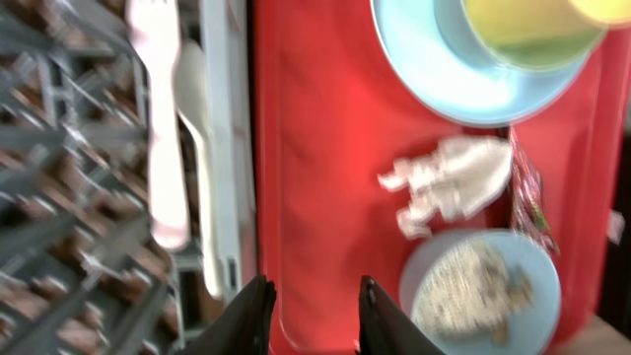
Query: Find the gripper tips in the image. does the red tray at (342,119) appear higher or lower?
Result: Higher
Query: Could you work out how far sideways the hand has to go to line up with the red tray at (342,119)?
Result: Right: 2.0 cm
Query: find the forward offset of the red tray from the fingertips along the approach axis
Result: 16.1 cm
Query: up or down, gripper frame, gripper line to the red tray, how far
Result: Up: 0.7 cm
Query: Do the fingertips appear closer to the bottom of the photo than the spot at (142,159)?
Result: Yes
